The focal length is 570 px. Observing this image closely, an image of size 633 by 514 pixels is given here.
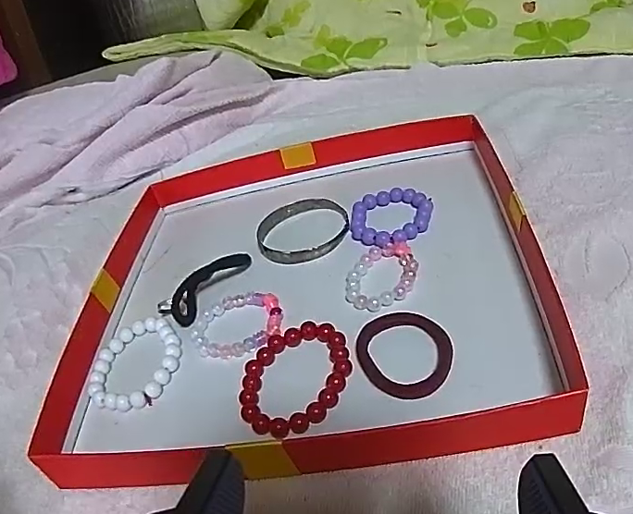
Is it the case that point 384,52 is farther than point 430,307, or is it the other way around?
point 384,52

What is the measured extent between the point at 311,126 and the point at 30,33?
0.679 m

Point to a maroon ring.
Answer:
(404,356)

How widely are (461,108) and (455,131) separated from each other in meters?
0.112

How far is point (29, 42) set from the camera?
89.3 centimetres

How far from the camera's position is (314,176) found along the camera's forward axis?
441mm

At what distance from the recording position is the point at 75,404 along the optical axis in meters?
0.301

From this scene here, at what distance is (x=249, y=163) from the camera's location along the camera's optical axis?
44.6 centimetres

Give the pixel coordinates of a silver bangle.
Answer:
[303, 231]

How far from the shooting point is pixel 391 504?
217 mm

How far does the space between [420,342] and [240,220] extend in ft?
0.628

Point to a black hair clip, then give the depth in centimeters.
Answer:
[190,287], 35.2 centimeters

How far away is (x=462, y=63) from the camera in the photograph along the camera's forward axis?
0.623m

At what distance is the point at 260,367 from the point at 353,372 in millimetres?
50

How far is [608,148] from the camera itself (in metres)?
0.404

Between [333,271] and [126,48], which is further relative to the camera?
[126,48]

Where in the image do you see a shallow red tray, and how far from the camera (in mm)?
(145, 467), 242 mm

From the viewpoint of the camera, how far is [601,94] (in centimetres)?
48.9

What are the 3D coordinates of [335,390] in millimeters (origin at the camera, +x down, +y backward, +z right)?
(64, -267, 9)

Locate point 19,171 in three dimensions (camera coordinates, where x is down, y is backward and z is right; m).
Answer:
(-0.111, -0.628, -0.366)
